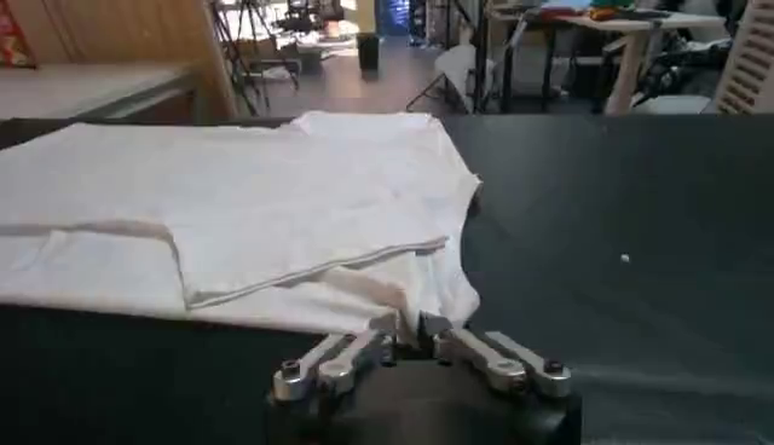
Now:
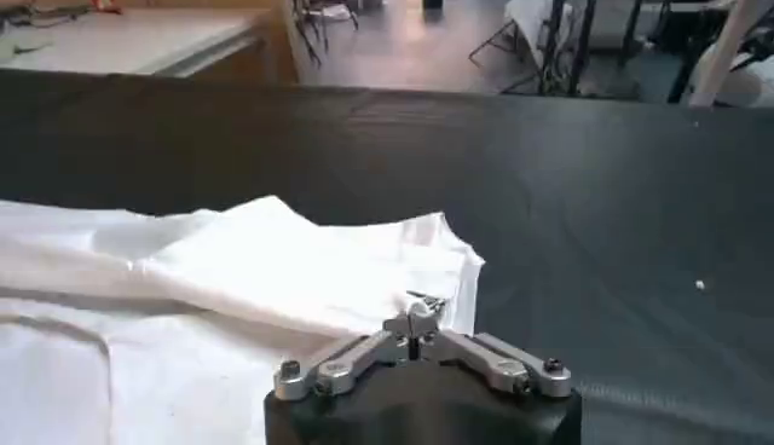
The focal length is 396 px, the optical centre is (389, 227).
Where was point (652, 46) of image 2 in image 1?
[566, 94]
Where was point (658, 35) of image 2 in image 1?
[570, 85]
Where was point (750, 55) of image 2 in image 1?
[644, 94]
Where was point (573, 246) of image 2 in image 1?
[503, 238]
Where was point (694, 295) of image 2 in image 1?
[625, 271]
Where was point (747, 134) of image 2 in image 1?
[651, 135]
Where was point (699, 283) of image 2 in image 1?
[624, 257]
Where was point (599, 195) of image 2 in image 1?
[524, 192]
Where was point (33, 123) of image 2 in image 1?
out of view
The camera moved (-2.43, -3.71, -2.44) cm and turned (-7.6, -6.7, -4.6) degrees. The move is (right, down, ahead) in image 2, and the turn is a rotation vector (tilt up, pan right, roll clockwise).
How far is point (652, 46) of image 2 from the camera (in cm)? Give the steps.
Match in image 1: (566, 94)
Lens distortion: small
Without the rotation = (566, 94) rotated by (7.6, 6.7, 4.6) degrees = (651, 40)
Disparity in y = 40 - 46 = -6 px, too small to triangulate
Depth ≈ 328.3 cm
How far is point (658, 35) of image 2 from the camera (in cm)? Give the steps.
Match in image 1: (570, 85)
Lens distortion: small
Without the rotation = (570, 85) rotated by (7.6, 6.7, 4.6) degrees = (657, 29)
Disparity in y = 29 - 35 = -6 px, too small to triangulate
Depth ≈ 324.4 cm
